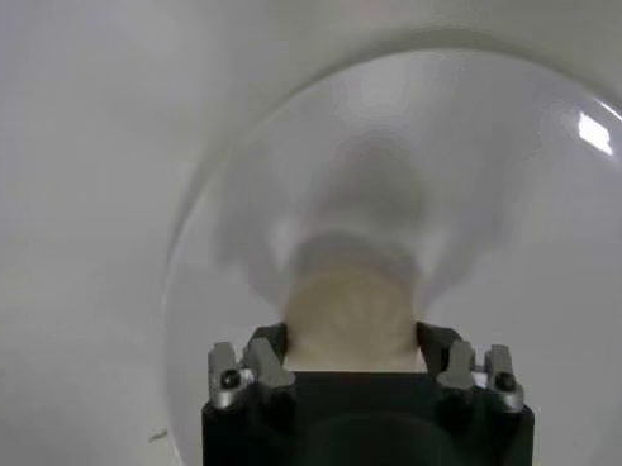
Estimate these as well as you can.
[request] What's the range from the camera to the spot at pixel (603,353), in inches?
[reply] 9.7 inches
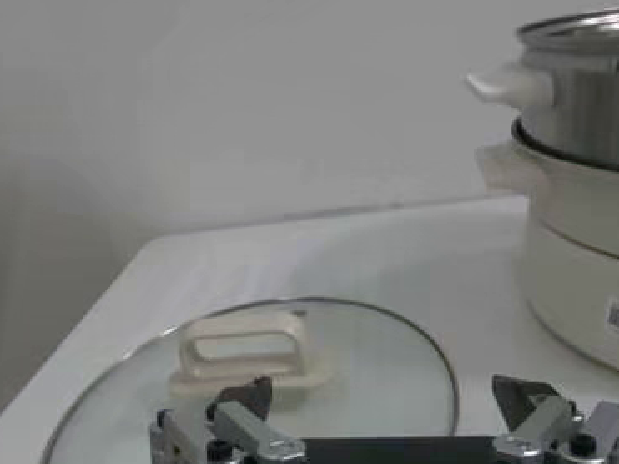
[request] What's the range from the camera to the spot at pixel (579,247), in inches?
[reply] 13.6 inches
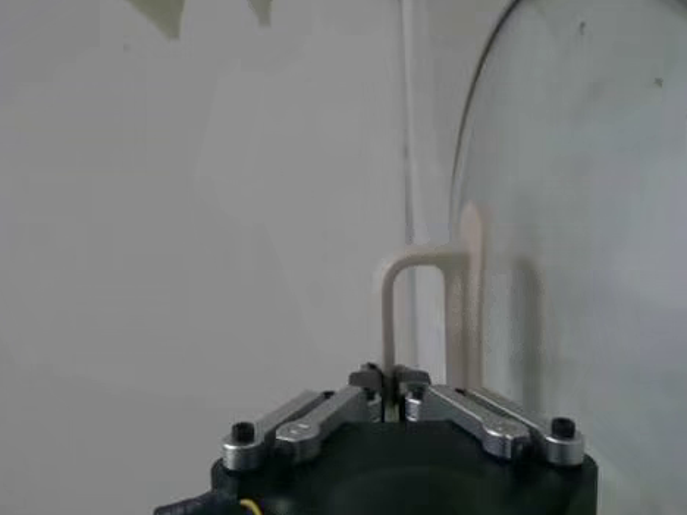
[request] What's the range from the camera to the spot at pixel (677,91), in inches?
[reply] 4.5 inches
